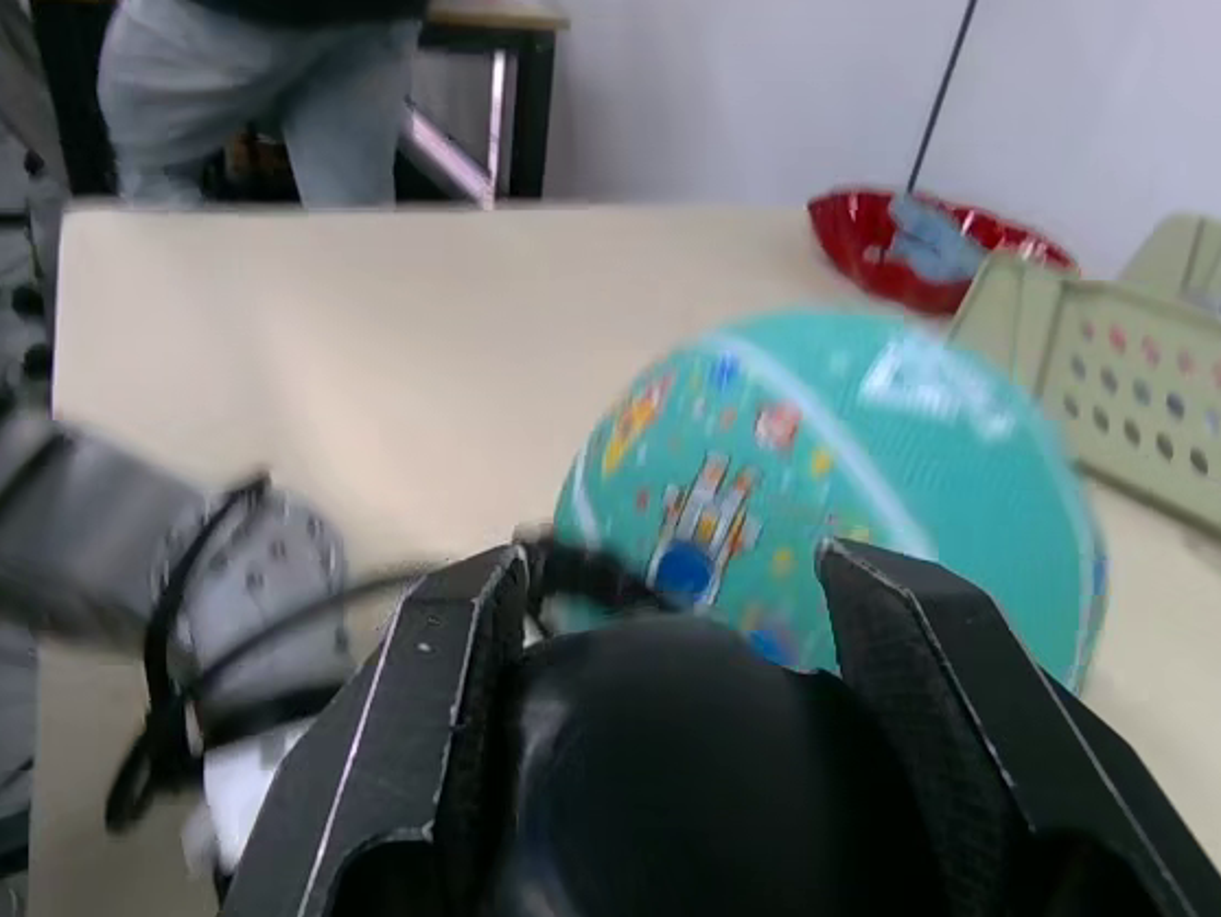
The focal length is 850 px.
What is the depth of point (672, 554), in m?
0.217
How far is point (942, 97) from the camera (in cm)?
91.4
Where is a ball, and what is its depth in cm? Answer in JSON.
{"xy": [786, 432], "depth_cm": 21.4}
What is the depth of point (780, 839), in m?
0.066
